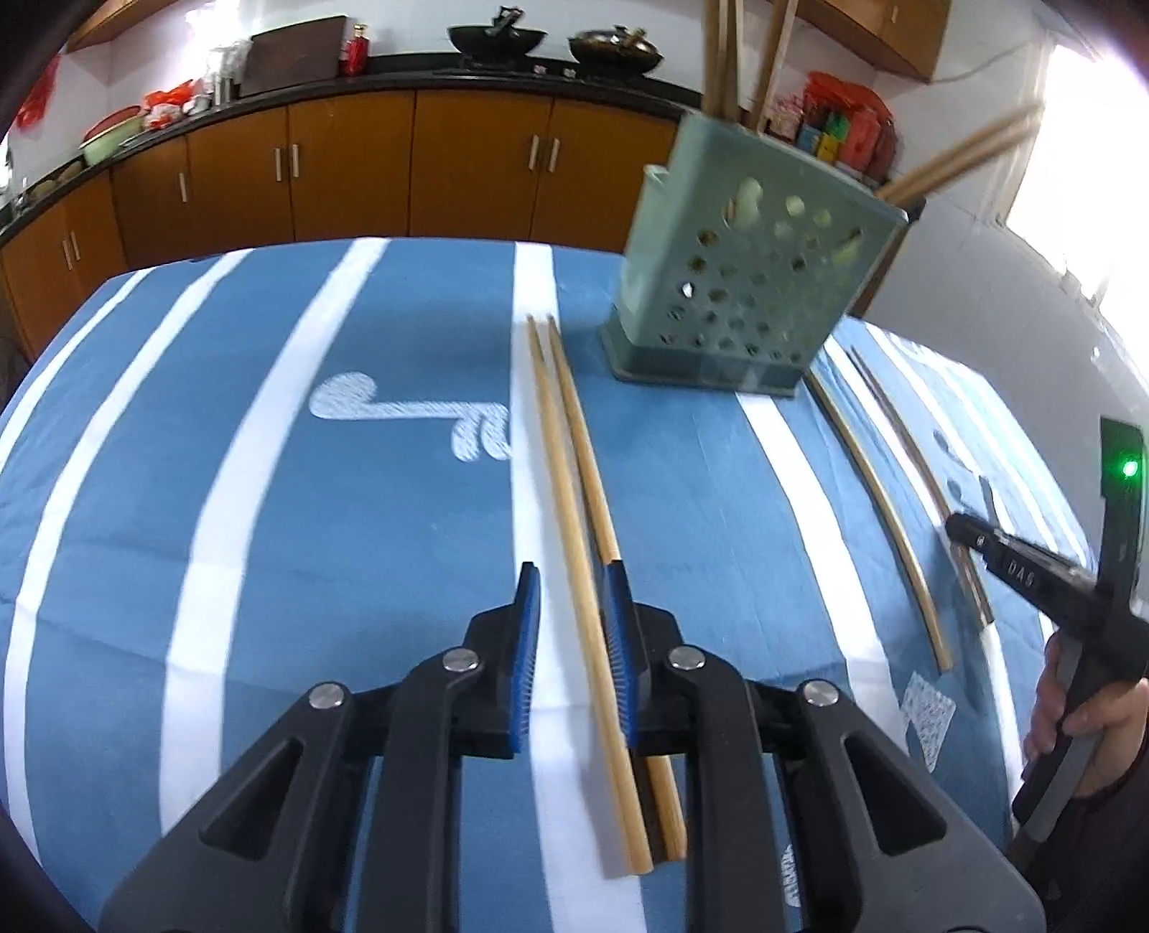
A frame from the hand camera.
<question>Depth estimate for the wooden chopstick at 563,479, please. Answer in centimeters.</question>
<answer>roughly 18.0 cm</answer>
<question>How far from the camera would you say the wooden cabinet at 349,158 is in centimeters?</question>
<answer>roughly 91.4 cm</answer>
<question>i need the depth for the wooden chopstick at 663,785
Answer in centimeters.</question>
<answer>roughly 11.1 cm</answer>
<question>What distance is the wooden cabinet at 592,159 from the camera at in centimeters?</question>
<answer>roughly 108.0 cm</answer>
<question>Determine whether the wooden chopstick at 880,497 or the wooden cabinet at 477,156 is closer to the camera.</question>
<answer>the wooden chopstick</answer>
